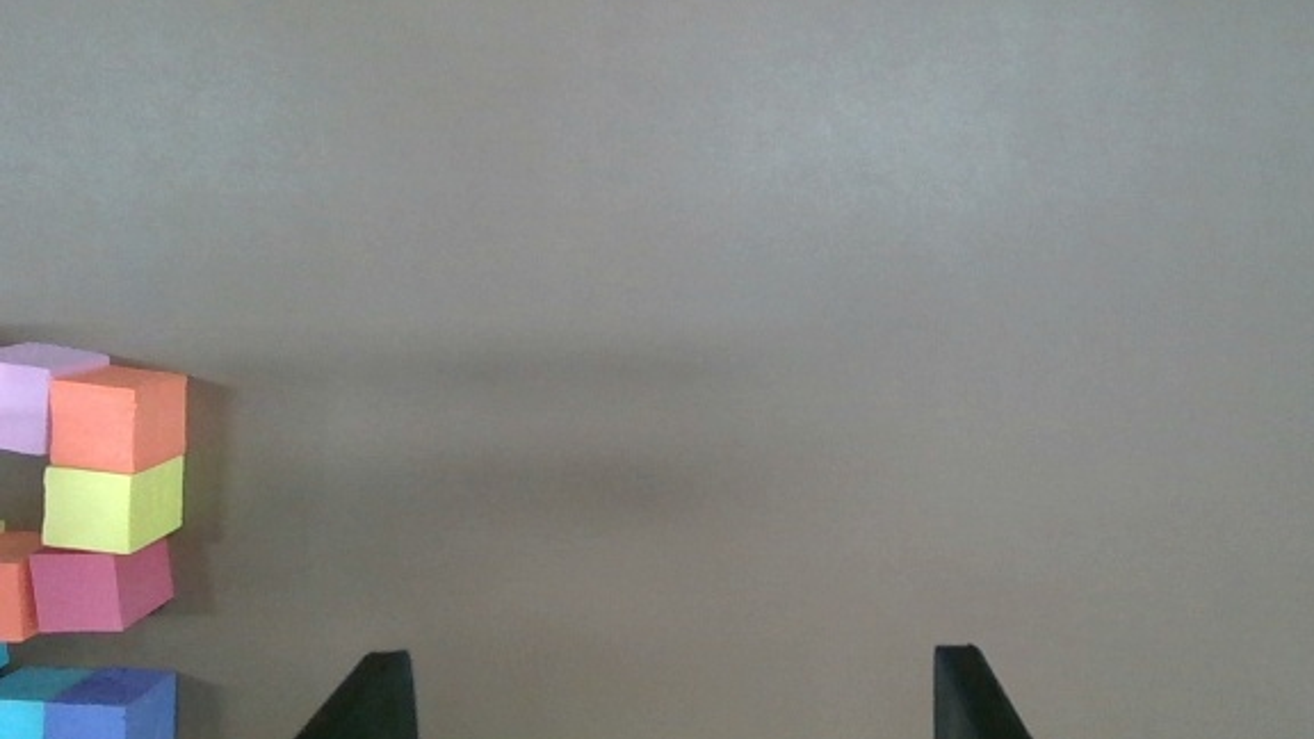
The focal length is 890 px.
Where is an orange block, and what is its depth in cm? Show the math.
Location: (119, 416)
Opposite edges: (118, 368), (118, 470)
Size in pixels = 470 - 368 = 102 px
Real size: about 7.5 cm
Distance = focal length * real size / size in pixels = 890 * 7.5 / 102 = 65.4 cm
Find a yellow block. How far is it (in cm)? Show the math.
Location: (99, 512)
Opposite edges: (111, 473), (116, 553)
Size in pixels = sqrt((116 - 111)^2 + (553 - 473)^2) = 80 px
Real size: about 5.8 cm
Distance = focal length * real size / size in pixels = 890 * 5.8 / 80 = 64.5 cm
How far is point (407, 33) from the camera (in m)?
0.628
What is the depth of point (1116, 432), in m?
0.658
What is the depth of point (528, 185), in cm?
64.2
